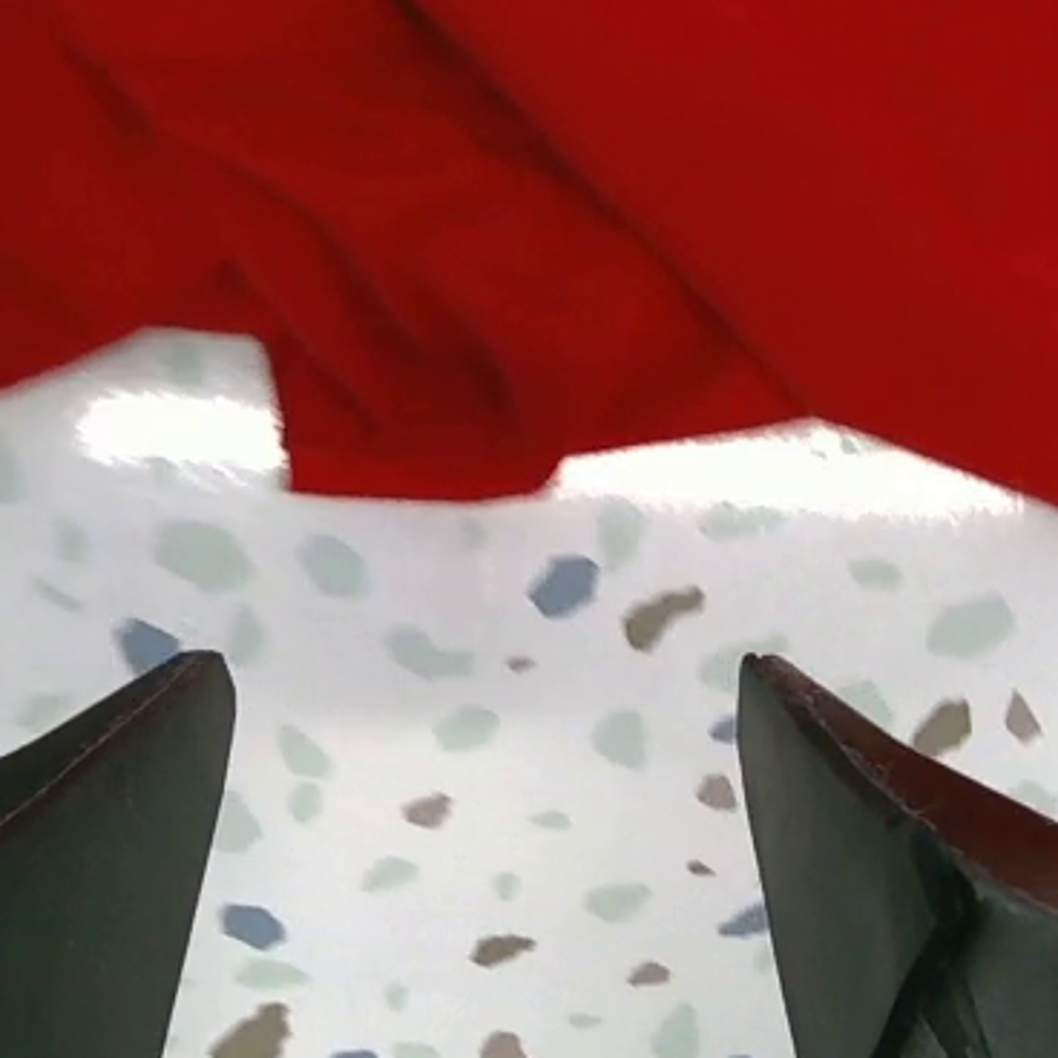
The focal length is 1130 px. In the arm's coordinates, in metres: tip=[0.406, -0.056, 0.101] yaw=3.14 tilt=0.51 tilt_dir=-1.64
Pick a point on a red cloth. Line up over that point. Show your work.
Red cloth: pixel (993, 133)
Spot straight below the gripper: (480, 494)
Error right in the picture ≈ 0.091 m
Error up in the picture ≈ 0.067 m
Picture right, in the arm's axes = (cos(yaw), sin(yaw)) = (cos(3.14), sin(3.14)) = (-1.000, 0.002)
Picture up, in the arm's axes = (-sin(yaw), cos(yaw)) = (-0.002, -1.000)
Move = error right × picture right + error up × picture up = 0.091 × (-1.000, 0.002) + 0.067 × (-0.002, -1.000) = (-0.091, -0.067) m
New position = tip + move = (0.406, -0.056) + (-0.091, -0.067) = (0.315, -0.123) m
Distance to move = √((-0.091)² + (-0.067)²) = 0.113 m
Already lined up (within 0.02 m)? 0.113 ≥ 0.02, so no
